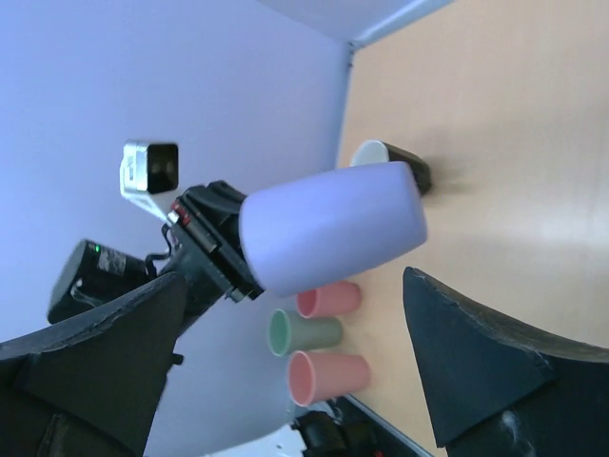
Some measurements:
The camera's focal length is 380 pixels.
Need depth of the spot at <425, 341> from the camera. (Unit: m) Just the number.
0.119
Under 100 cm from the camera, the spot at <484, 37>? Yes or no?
Yes.
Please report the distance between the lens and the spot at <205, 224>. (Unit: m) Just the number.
0.287
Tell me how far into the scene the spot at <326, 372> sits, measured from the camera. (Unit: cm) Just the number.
60.3
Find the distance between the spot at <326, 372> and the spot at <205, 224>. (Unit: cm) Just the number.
40.8
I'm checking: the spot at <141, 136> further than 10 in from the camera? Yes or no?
Yes.
